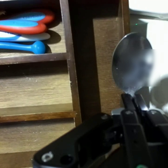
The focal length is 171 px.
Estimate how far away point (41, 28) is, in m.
0.214
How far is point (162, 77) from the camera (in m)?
0.259
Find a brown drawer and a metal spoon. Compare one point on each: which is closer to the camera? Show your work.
Brown drawer: at (124, 18), depth ≈ 19.9 cm
Metal spoon: at (133, 63), depth ≈ 17.2 cm
Depths: 17.2 < 19.9
Closer: metal spoon
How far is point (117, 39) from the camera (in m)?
0.242
